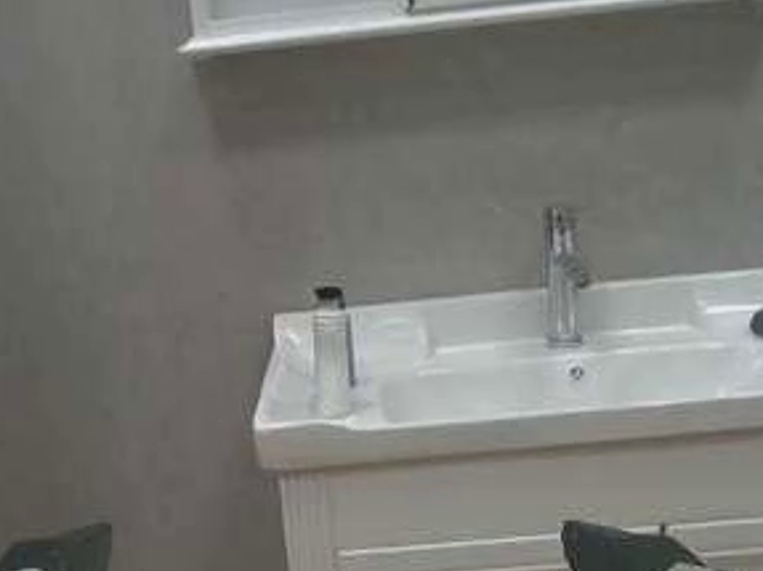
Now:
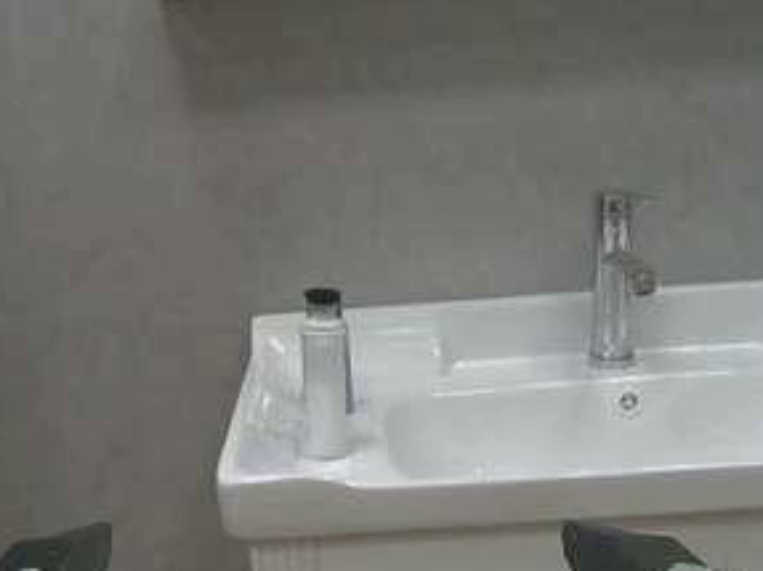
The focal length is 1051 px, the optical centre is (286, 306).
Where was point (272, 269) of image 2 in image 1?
[288, 275]
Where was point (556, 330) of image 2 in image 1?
[519, 319]
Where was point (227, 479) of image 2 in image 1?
[260, 426]
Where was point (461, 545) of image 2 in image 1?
[432, 470]
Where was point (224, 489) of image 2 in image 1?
[258, 433]
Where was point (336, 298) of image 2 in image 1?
[339, 294]
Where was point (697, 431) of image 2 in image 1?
[632, 395]
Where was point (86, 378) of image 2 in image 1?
[139, 368]
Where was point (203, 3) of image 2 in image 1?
[228, 65]
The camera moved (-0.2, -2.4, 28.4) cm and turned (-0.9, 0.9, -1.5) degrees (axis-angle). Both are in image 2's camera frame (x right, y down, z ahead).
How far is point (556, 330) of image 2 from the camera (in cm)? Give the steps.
Match in image 1: (519, 319)
Lens distortion: small
Without the rotation = (519, 319) rotated by (0.9, -0.9, 1.5) degrees = (502, 308)
Disparity in x = 502 - 556 = -54 px
Pixels from centre = 502 - 286 = 216 px
Depth = (focal length * move right - pixels from centre * move ahead) / disparity = (1051 * (-0.2) - 216 * 28.4) / (-54) = (-210.2 - 6134.4) / (-54) = -6344.6 / (-54) = 117.5 cm
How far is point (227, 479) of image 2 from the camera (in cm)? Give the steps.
Match in image 1: (260, 426)
Lens distortion: small
Without the rotation = (260, 426) rotated by (0.9, -0.9, 1.5) degrees = (241, 408)
Disparity in y = 408 - 479 = -71 px
Pixels from centre = 408 - 306 = 102 px
Depth = (focal length * move down - pixels from centre * move ahead) / disparity = (1051 * (-2.4) - 102 * 28.4) / (-71) = (-2522.4 - 2896.8) / (-71) = -5419.2 / (-71) = 76.3 cm
